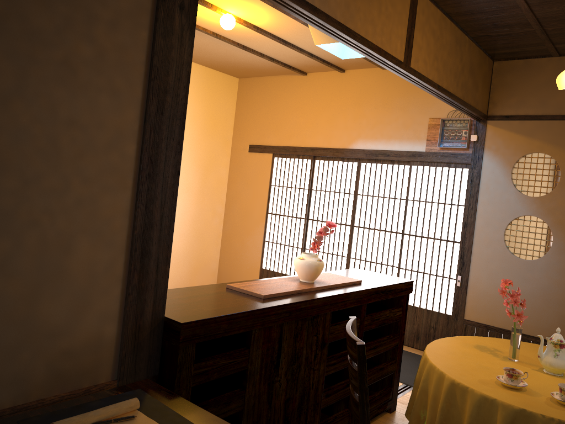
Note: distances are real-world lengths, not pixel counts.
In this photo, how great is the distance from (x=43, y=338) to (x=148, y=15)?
1177 millimetres

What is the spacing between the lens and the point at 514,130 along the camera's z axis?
4727mm

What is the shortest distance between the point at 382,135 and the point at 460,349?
3.13m

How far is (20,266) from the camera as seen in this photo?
4.98ft

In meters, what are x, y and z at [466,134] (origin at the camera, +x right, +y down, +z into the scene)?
(1.88, -0.64, 5.00)

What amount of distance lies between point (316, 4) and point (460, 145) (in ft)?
9.89

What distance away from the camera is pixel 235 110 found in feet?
23.3

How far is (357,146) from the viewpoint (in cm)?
580

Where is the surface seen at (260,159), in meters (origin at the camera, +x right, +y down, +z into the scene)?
(-0.31, -0.52, 6.75)

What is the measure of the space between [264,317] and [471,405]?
1.05 meters

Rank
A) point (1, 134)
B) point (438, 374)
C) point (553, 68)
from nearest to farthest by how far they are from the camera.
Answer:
point (1, 134), point (438, 374), point (553, 68)

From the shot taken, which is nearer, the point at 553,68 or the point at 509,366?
the point at 509,366

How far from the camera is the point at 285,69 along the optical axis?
246 inches

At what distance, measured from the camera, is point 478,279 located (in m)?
4.86

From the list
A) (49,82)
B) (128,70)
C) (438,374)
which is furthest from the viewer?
(438,374)

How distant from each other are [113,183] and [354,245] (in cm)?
656

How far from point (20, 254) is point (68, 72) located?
60 cm

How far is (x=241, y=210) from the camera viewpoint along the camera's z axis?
692cm

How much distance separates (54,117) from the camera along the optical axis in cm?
156

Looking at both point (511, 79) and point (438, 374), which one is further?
point (511, 79)

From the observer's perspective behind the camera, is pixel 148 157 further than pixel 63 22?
Yes

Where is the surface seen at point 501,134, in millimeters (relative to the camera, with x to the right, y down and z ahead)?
(2146, -616, 4799)

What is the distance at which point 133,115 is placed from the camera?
1.78 metres
